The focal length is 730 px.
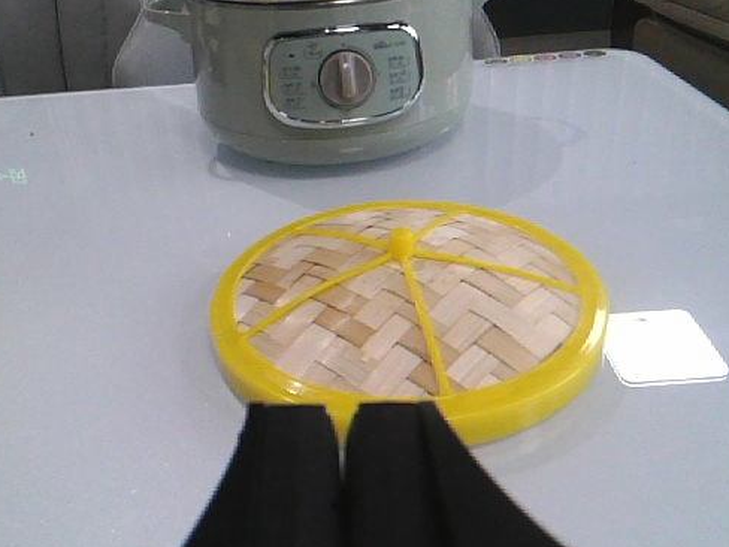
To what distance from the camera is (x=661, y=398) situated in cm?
36.6

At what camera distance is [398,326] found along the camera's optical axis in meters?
0.369

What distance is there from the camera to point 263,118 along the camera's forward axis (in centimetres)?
56.9

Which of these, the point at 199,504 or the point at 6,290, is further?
the point at 6,290

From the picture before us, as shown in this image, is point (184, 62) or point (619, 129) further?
point (184, 62)

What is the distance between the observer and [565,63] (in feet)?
2.747

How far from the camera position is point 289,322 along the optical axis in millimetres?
385

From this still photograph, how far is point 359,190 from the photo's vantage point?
0.581m

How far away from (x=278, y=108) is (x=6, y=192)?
25.0 centimetres

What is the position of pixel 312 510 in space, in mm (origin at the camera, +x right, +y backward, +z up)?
(-6, -86, -27)

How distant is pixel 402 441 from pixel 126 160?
612 mm

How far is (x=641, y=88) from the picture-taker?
75.1cm

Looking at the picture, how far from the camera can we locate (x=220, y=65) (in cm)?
57.1

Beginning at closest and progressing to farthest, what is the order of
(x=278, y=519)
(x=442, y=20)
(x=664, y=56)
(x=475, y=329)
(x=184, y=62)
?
(x=278, y=519) < (x=475, y=329) < (x=442, y=20) < (x=184, y=62) < (x=664, y=56)

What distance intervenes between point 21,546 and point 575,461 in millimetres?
239

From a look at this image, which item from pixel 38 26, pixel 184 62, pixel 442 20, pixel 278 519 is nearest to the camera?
pixel 278 519

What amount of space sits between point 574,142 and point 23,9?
1.212 m

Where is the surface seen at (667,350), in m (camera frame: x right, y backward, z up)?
(0.158, -0.396, -0.040)

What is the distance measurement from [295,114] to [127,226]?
0.152m

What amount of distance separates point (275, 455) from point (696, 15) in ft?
5.126

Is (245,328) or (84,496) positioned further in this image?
(245,328)

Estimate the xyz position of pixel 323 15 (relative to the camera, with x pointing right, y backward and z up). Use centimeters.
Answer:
(-3.0, -52.5, 18.5)

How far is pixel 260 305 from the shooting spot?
40.3cm
